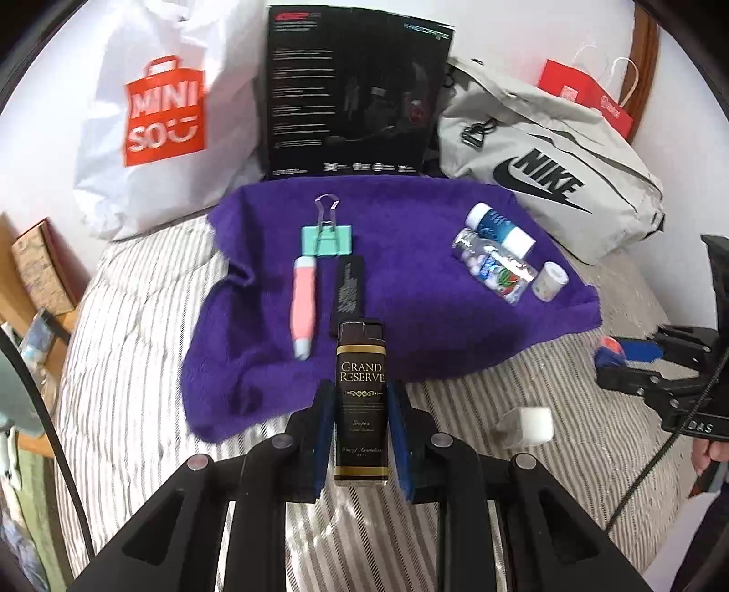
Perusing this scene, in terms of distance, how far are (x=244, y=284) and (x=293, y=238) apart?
9.1cm

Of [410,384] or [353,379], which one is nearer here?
[353,379]

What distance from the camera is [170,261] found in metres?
0.230

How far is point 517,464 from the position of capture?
0.063 metres

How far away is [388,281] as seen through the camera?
232mm

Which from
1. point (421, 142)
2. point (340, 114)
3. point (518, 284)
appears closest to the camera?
point (518, 284)

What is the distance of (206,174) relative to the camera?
0.751 ft

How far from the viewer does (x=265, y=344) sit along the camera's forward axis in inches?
7.10

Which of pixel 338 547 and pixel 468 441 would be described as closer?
pixel 338 547

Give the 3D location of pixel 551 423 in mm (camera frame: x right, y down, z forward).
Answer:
(130, 73, 149)

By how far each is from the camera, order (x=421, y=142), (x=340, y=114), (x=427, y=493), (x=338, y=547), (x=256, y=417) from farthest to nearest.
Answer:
1. (x=421, y=142)
2. (x=340, y=114)
3. (x=256, y=417)
4. (x=338, y=547)
5. (x=427, y=493)

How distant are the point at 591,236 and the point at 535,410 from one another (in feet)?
0.953

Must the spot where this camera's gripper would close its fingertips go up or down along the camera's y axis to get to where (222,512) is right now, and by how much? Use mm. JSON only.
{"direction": "down", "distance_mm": 22}

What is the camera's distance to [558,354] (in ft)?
0.700

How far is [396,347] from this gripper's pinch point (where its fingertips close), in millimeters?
71

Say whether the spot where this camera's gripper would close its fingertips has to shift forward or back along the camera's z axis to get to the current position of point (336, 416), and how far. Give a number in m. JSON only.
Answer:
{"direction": "back", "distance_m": 0.019}

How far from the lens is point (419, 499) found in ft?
0.218

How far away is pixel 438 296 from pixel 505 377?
3.47 inches

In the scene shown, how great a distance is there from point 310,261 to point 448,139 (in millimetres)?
273

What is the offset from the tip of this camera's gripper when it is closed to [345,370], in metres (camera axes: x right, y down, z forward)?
(-0.007, -0.011, -0.008)

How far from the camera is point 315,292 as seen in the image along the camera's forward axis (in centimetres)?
21.1

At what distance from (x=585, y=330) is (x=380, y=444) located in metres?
0.270

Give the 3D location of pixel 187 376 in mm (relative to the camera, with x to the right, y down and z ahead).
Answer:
(-90, 32, 124)

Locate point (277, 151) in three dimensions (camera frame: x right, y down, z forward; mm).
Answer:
(-100, -197, 282)

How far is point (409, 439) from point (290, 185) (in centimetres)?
26.0

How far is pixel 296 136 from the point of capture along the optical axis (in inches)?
10.73

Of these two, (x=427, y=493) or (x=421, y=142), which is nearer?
(x=427, y=493)
